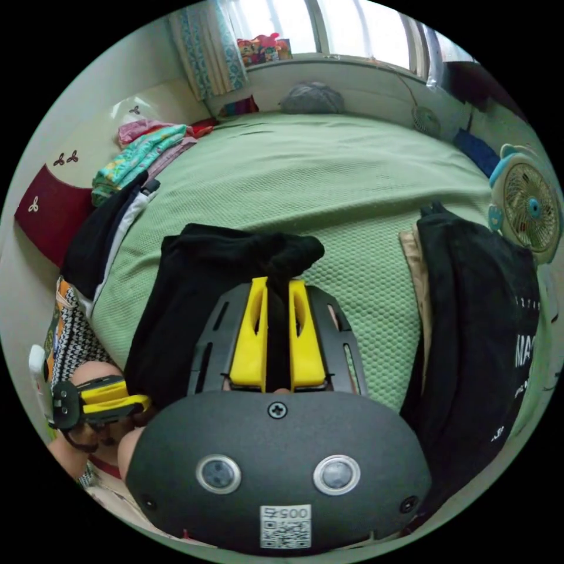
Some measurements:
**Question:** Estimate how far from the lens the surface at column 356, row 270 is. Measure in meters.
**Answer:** 0.181 m.

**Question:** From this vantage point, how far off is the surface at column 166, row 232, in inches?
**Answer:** 10.7 in.

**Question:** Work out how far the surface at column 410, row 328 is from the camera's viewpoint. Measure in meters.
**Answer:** 0.142 m.

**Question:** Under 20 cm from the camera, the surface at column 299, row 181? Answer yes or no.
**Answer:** No.

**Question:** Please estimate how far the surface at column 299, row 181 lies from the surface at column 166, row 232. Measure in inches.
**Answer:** 11.1 in.

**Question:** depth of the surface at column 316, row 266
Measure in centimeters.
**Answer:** 19.3 cm.

